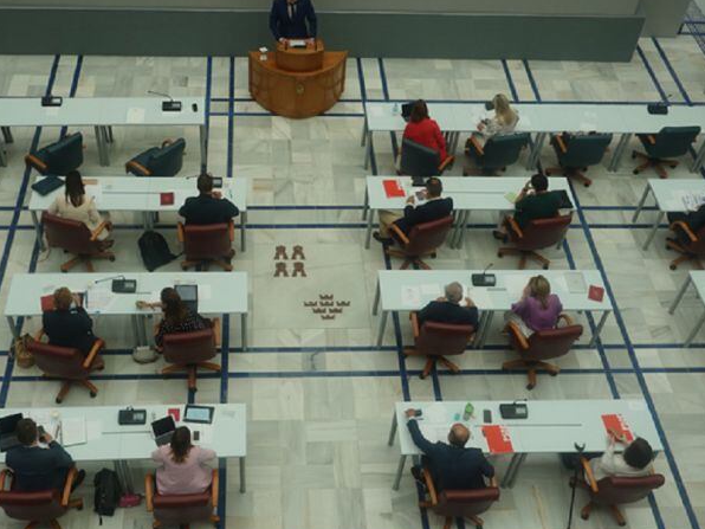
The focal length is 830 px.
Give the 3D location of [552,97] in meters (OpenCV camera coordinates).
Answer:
(2.98, -2.48, 12.58)

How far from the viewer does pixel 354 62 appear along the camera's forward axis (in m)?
12.9

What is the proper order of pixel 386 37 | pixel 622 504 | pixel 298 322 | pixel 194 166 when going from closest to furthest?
1. pixel 622 504
2. pixel 298 322
3. pixel 194 166
4. pixel 386 37

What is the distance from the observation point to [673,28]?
549 inches

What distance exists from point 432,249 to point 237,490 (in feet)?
11.8

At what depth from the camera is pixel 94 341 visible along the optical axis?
7923mm

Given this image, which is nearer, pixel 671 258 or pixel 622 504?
pixel 622 504

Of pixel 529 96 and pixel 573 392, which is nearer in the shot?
pixel 573 392

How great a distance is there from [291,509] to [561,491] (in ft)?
8.45

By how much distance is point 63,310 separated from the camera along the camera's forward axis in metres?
7.44

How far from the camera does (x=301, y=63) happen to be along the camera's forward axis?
11346 mm

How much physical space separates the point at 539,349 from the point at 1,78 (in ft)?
28.2

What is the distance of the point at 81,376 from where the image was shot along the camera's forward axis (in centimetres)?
787

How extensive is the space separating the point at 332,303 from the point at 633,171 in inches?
190

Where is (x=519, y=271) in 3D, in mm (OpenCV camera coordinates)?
(1788, 80, 8966)

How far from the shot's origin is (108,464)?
7634 millimetres

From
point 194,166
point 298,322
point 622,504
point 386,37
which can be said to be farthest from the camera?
point 386,37

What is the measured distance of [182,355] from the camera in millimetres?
7964

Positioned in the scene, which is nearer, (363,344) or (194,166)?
(363,344)

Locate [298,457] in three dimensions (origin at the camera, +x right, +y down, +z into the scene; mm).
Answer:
(-522, 1861, 7893)

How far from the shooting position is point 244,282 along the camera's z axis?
838 cm

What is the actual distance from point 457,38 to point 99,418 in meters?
8.46

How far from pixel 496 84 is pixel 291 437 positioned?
23.0 ft
